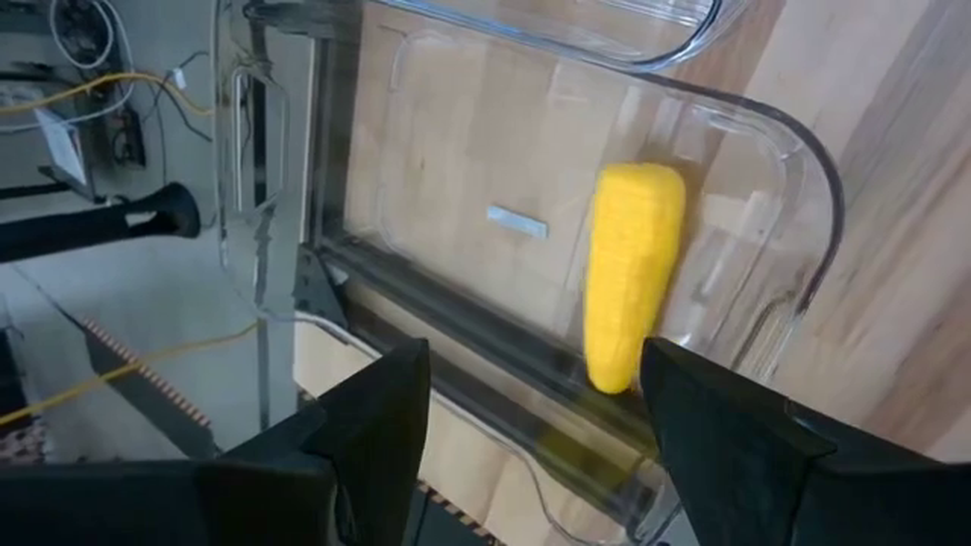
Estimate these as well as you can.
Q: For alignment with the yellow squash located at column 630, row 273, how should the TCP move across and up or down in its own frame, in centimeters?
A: Go 5.5 centimeters right and 2.2 centimeters down.
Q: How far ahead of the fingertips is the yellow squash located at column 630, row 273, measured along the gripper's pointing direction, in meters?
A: Still 0.121 meters.
